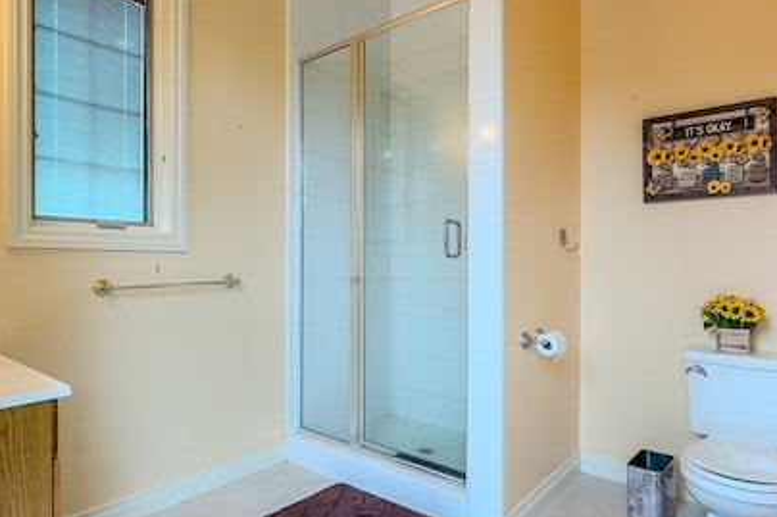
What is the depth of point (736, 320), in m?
2.102
